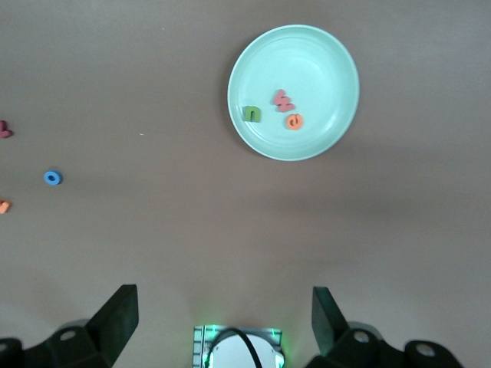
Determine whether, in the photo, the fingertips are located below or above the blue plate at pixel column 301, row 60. below
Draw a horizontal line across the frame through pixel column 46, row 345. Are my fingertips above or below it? above
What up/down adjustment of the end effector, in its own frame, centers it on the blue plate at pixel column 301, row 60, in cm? up 21.3
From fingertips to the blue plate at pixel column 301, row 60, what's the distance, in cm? 38.6
